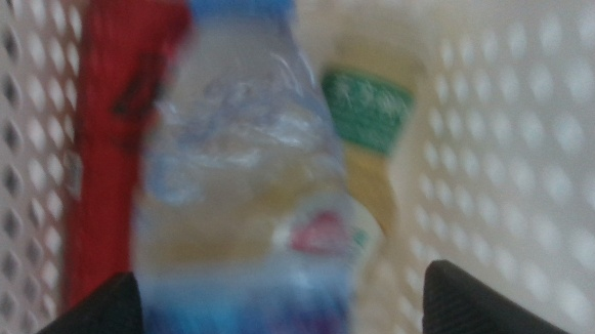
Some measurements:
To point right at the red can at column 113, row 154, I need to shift 7.7 cm left and 0.7 cm up.
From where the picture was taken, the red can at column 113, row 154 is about 21.6 cm away.
